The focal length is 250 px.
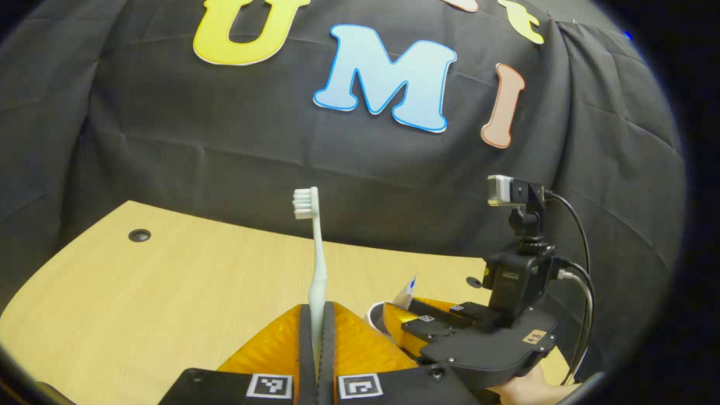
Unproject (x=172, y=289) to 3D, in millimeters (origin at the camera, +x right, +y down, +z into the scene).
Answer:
(-339, 189, 337)

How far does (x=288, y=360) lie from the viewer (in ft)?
0.257

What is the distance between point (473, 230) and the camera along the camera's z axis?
3.079 feet

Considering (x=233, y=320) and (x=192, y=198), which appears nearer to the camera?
(x=233, y=320)

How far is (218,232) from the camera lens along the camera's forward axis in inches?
23.24

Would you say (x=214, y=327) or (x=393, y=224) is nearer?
(x=214, y=327)

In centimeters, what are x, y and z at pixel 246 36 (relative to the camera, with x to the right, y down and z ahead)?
(-32.5, -60.1, 55.3)

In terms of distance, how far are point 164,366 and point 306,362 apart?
310 millimetres

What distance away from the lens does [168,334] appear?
0.781ft

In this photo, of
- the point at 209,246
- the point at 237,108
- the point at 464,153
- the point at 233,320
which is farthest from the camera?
the point at 464,153

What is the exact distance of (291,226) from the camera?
796 mm

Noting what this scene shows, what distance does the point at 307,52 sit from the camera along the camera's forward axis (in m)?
0.620

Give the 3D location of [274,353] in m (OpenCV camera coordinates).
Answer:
(-0.032, 0.073, 0.082)

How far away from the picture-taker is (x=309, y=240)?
28.00 inches

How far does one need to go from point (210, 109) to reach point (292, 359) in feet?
2.599

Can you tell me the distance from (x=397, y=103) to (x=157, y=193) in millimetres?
888

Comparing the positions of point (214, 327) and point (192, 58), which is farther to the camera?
point (192, 58)

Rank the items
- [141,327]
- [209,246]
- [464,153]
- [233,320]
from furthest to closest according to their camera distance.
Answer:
[464,153] → [209,246] → [233,320] → [141,327]

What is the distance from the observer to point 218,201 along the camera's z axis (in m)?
0.721

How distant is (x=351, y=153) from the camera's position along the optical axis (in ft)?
2.469

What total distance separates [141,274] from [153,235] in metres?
0.169

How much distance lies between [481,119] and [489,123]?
0.036 metres

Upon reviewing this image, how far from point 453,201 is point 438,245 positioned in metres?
0.199
